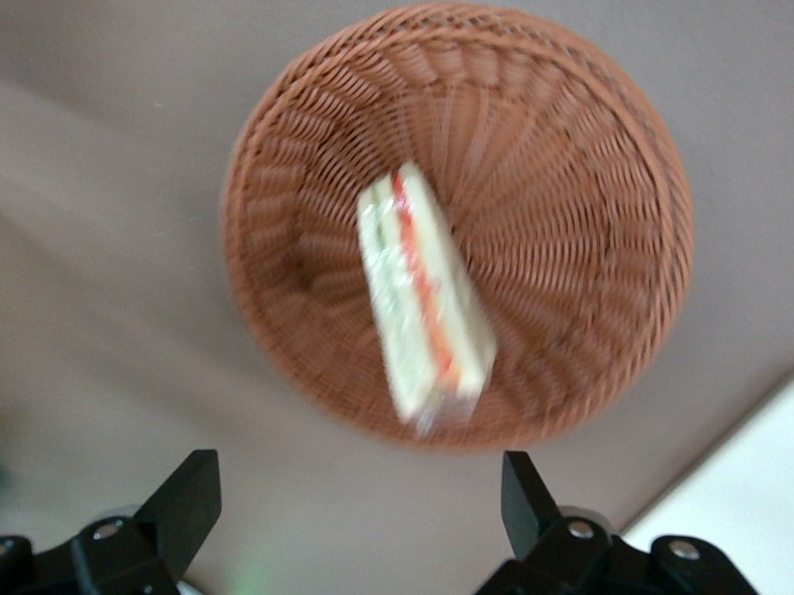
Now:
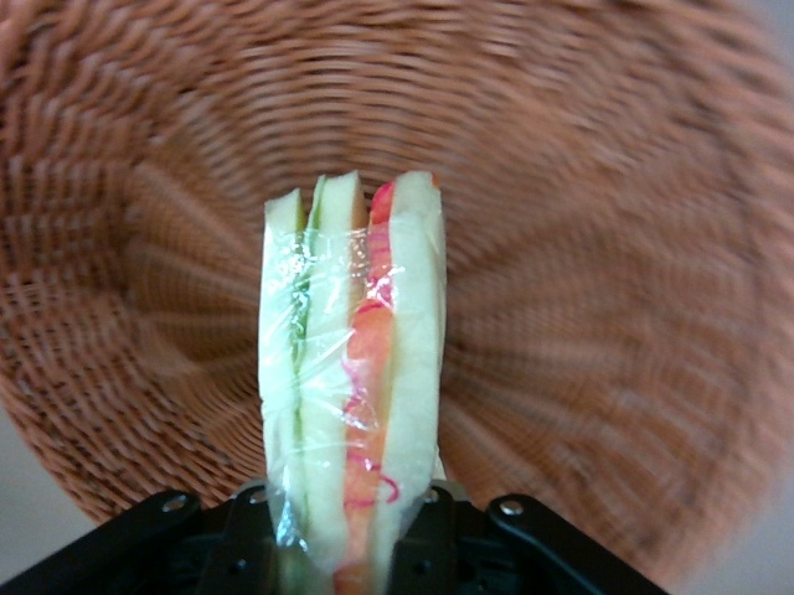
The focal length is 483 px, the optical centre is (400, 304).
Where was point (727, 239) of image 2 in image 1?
[632, 158]
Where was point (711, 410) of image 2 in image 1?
[650, 254]
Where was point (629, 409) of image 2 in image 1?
[612, 270]
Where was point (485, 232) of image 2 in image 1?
[505, 185]
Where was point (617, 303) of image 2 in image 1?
[590, 208]
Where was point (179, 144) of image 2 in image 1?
[321, 174]
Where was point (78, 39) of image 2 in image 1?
[279, 132]
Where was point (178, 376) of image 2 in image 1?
[337, 314]
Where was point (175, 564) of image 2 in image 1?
on the gripper
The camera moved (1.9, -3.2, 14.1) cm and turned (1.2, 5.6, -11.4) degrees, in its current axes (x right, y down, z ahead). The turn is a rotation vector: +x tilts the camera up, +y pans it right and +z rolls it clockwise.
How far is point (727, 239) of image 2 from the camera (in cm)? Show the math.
Same point in image 1: (632, 158)
Lens distortion: small
Without the rotation = (632, 158) rotated by (-1.2, -5.6, 11.4) degrees = (597, 217)
Disparity in x = 597 - 727 = -130 px
Pixels from centre = 597 - 400 = 197 px
Depth = (focal length × move right - pixels from centre × move ahead) / disparity = (483 × 1.9 - 197 × 14.1) / (-130) = (917.7 - 2777.7) / (-130) = -1860 / (-130) = 14.3 cm
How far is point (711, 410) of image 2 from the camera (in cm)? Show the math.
Same point in image 1: (650, 254)
Lens distortion: small
Without the rotation = (650, 254) rotated by (-1.2, -5.6, 11.4) degrees = (597, 310)
Disparity in x = 597 - 711 = -114 px
Pixels from centre = 597 - 400 = 197 px
Depth = (focal length × move right - pixels from centre × move ahead) / disparity = (483 × 1.9 - 197 × 14.1) / (-114) = (917.7 - 2777.7) / (-114) = -1860 / (-114) = 16.3 cm
